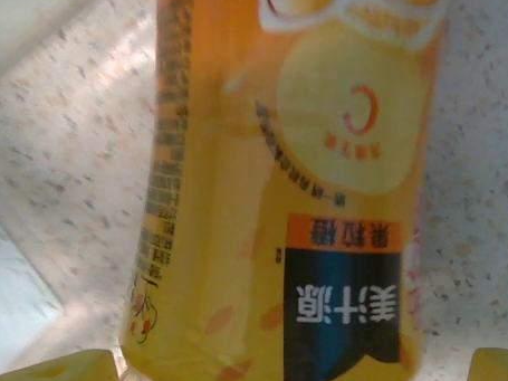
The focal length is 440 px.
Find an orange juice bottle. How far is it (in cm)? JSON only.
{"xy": [272, 339], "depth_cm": 6.7}
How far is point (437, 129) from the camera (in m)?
0.12
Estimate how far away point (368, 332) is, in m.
0.07
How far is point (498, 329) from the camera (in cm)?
11.5
